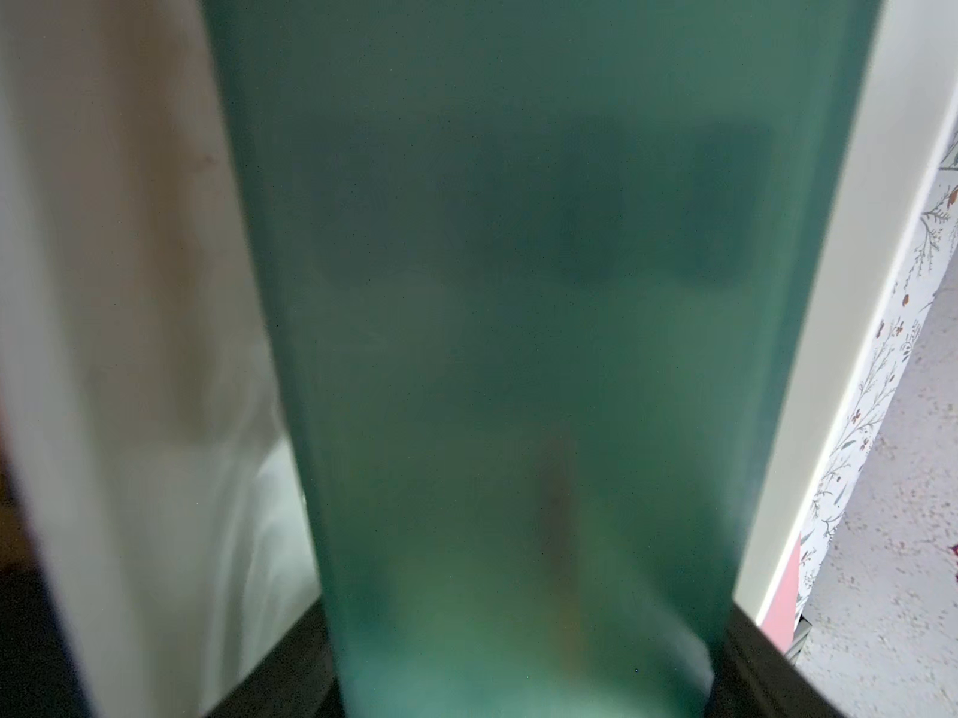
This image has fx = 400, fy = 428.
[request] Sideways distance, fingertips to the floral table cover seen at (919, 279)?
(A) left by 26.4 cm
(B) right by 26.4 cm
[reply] (B) right by 26.4 cm
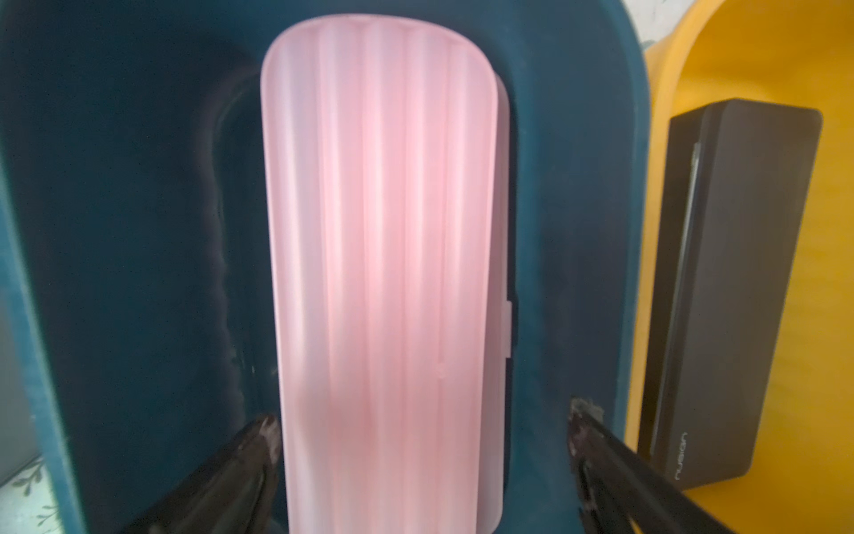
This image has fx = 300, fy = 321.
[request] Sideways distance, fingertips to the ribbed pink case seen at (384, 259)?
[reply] Left by 1.4 cm.
